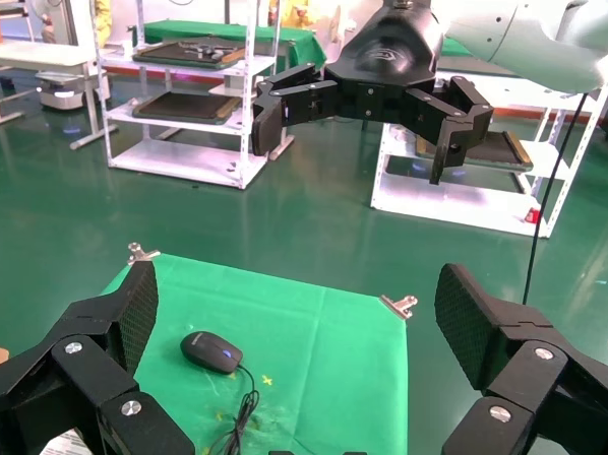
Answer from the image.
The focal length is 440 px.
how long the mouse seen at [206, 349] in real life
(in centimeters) Looks like 9.9 centimeters.
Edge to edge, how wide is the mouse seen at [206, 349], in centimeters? roughly 5.4 centimeters
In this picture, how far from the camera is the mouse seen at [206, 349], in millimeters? About 699 millimeters from the camera.
